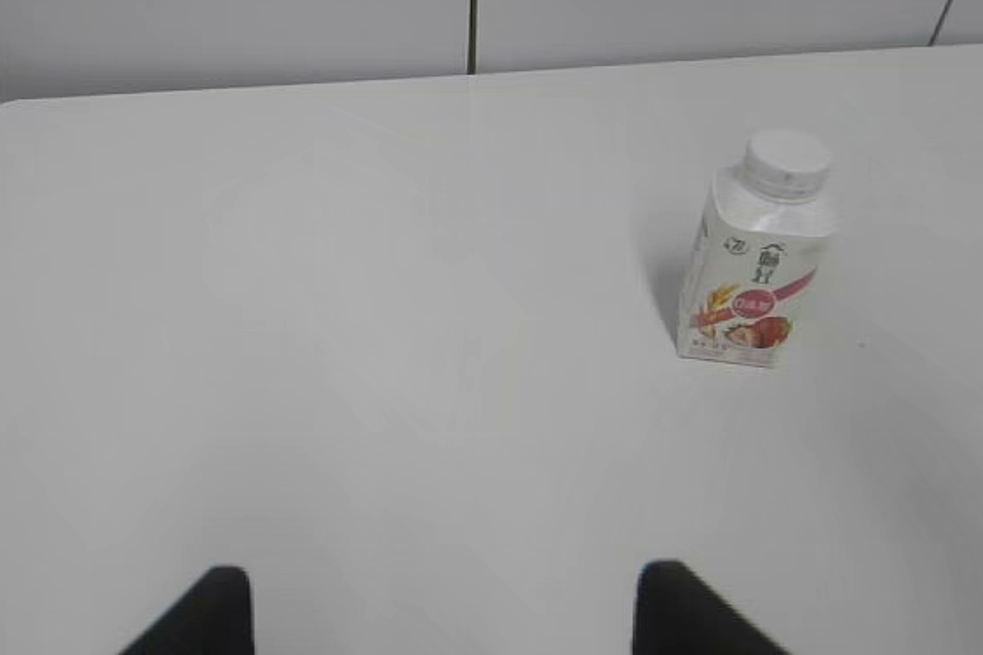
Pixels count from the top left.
Operator: If we want the gripper farther from the bottle near column 767, row 225, do we nudge it right or left?
Robot: left
Operator: Judging by the picture, is the gripper right of the cap near column 786, row 164 or left of it?
Robot: left
Operator: gripper goes 600 mm forward, fingertips past the cap near column 786, row 164?
Robot: yes
